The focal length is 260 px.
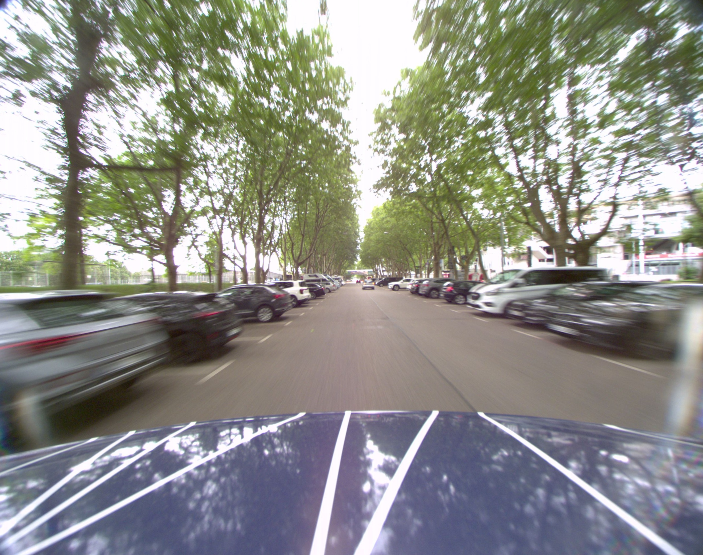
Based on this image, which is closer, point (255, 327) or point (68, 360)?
point (68, 360)

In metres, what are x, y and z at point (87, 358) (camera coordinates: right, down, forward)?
(-2.92, 0.89, 2.82)

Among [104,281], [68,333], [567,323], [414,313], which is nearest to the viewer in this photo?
[68,333]

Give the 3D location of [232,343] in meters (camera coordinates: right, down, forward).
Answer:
(-2.65, 1.48, 5.73)

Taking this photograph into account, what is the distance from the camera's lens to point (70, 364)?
2651mm

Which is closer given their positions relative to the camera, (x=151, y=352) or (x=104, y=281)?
(x=151, y=352)

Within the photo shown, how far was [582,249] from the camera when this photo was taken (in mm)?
20212

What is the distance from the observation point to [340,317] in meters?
11.3

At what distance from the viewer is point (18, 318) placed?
2.67 meters

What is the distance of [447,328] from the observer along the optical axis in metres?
8.16

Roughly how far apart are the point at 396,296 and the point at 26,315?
2055 centimetres

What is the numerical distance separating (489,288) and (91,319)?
11068 millimetres

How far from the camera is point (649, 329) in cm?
475

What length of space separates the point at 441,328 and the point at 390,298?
11166 mm

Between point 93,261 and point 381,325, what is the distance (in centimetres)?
905

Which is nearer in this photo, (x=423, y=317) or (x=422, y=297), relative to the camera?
(x=423, y=317)

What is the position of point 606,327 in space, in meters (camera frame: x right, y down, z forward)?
(4.84, 0.94, 4.94)

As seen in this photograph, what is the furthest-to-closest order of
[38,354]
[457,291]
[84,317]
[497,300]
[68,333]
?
[457,291] → [497,300] → [84,317] → [68,333] → [38,354]

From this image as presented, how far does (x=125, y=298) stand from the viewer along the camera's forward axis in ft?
64.6

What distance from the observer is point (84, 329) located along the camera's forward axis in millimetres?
3238

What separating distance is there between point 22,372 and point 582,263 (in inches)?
1087

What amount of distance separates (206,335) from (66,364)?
235 centimetres

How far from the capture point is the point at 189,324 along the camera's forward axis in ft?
16.3
